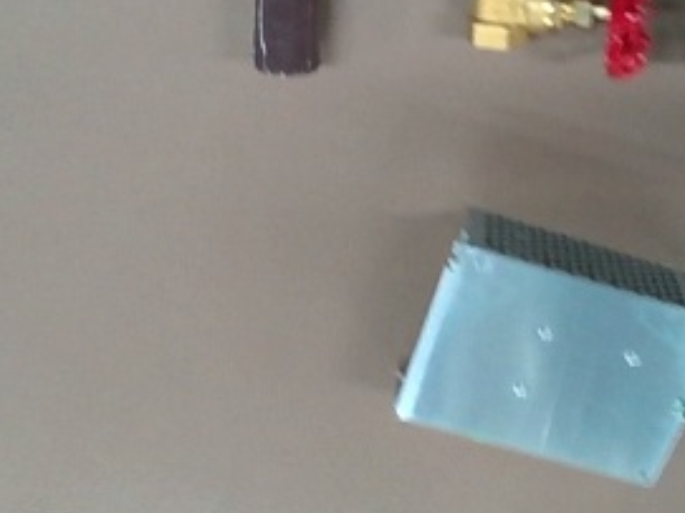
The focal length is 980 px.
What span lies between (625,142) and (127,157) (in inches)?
8.92

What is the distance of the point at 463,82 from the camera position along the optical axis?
0.42 m

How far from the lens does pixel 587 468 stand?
466mm

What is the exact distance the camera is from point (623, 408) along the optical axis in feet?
1.47

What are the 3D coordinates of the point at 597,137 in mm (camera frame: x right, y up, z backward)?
(114, 53, -426)

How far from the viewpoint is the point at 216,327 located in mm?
498

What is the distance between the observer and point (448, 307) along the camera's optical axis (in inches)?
17.04

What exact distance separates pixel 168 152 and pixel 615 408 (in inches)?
9.33

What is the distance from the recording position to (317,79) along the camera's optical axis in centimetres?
43.0

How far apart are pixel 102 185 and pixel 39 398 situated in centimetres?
13.3

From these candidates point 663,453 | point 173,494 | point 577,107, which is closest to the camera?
point 577,107

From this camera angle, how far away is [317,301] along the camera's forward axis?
0.48m

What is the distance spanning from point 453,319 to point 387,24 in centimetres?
13.2

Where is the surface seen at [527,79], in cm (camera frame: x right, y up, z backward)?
(8.0, 7.7, -41.8)

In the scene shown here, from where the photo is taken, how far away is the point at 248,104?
1.441 feet

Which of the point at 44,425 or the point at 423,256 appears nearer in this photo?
the point at 423,256

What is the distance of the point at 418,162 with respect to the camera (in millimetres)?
443

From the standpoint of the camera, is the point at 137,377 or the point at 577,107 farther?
the point at 137,377

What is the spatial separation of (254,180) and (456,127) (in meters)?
0.10

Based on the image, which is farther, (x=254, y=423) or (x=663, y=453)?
(x=254, y=423)

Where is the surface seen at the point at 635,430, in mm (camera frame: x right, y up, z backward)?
(137, -81, -452)

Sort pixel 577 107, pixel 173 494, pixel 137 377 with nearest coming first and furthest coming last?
pixel 577 107 → pixel 137 377 → pixel 173 494

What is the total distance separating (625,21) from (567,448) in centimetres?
20.7
